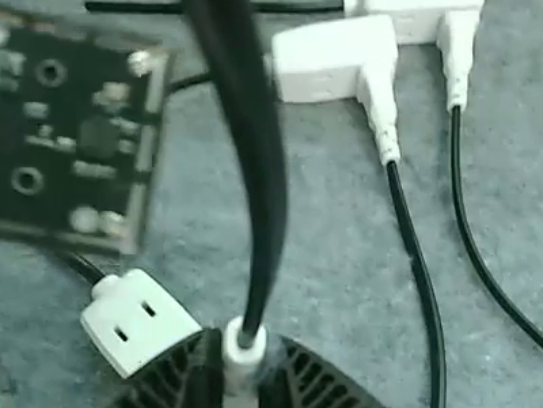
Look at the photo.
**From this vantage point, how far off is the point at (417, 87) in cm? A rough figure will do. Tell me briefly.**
Around 26 centimeters.

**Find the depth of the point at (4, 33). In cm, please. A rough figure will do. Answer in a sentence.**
It's roughly 10 centimeters from the lens.

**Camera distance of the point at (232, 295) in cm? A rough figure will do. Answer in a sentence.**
I'd estimate 22 centimeters.

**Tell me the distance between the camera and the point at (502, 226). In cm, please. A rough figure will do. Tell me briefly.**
Roughly 23 centimeters.

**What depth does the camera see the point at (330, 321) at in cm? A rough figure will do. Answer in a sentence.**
The camera is 21 centimeters from the point at (330, 321).

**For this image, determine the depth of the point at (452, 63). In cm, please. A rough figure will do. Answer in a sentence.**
I'd say 25 centimeters.

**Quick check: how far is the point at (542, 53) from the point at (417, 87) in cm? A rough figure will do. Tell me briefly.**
Close to 6 centimeters.

